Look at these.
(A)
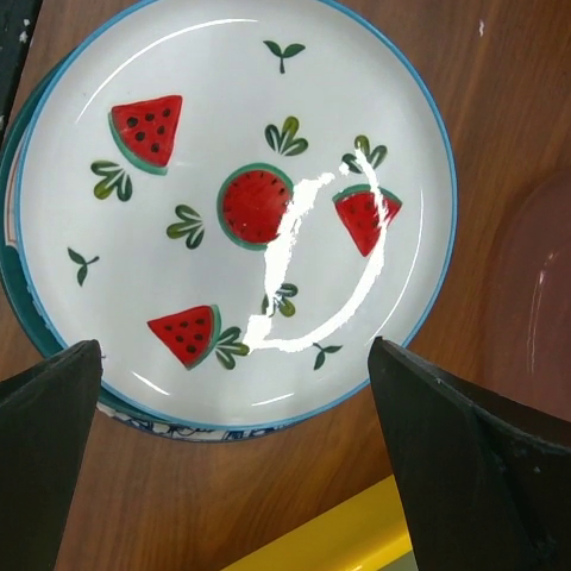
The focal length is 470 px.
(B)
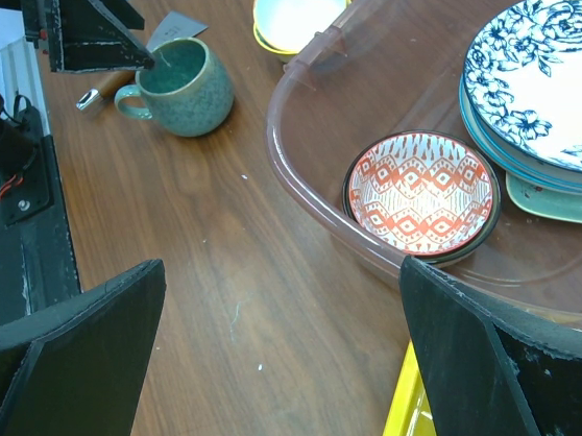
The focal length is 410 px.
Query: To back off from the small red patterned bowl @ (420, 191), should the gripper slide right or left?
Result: left
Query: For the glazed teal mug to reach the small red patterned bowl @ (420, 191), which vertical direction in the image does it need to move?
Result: down
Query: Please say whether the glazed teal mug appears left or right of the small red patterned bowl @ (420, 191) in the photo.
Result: left
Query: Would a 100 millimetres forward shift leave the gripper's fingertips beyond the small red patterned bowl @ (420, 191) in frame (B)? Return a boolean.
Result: false
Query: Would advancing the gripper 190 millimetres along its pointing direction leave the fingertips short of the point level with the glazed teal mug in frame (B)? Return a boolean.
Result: true
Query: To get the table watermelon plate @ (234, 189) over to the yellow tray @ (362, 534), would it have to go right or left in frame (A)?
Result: right
